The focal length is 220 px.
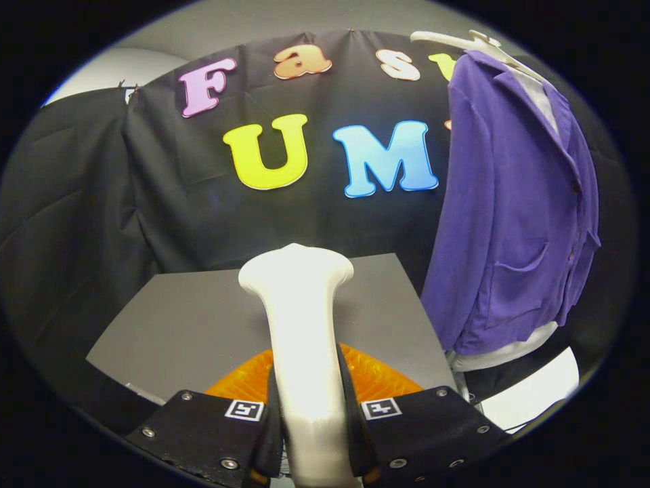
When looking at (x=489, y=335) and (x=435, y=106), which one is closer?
(x=489, y=335)

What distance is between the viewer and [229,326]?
253 millimetres

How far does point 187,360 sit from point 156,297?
0.202m

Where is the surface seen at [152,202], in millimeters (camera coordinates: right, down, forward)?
(-655, -193, 646)

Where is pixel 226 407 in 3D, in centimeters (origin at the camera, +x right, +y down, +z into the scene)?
(-3.7, 7.2, 5.7)

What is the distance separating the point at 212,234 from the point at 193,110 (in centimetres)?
58.9

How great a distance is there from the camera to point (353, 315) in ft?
0.834

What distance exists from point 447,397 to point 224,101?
3.271ft

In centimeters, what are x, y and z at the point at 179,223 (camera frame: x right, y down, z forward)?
(-55.1, -9.7, 71.1)

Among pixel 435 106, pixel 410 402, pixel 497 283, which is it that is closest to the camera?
pixel 410 402

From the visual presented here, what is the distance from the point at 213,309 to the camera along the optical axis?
28.5 centimetres

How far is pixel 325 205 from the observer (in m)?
0.817

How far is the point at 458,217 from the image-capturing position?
0.898ft

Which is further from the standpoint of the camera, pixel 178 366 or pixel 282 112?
pixel 282 112

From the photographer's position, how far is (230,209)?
76.6 centimetres

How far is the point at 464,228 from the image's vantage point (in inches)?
10.67

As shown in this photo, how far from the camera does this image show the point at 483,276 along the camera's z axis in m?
0.266

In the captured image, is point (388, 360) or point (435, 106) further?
point (435, 106)

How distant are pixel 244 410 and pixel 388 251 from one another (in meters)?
0.863

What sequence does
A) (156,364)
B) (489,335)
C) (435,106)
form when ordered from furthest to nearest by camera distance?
(435,106)
(489,335)
(156,364)

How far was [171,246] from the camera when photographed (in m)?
0.724

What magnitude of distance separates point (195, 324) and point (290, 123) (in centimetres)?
78.4

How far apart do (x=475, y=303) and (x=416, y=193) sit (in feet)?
1.976
